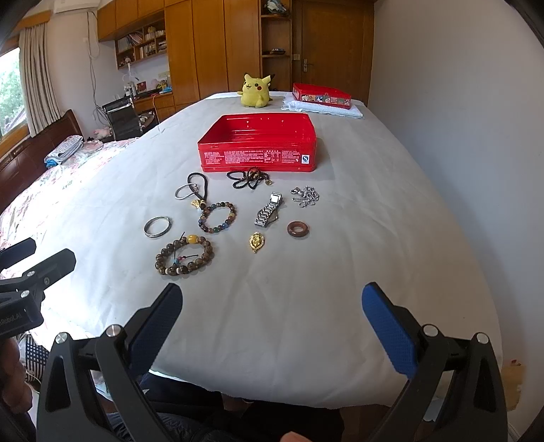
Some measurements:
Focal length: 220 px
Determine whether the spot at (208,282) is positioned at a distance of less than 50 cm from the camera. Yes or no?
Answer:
yes
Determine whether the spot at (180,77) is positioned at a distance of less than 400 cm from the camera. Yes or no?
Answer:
yes
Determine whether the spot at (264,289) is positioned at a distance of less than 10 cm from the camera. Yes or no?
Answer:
no
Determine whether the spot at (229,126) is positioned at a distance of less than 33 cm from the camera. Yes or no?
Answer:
no
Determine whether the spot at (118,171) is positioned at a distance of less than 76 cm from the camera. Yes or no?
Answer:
yes
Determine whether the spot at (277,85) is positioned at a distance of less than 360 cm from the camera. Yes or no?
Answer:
yes
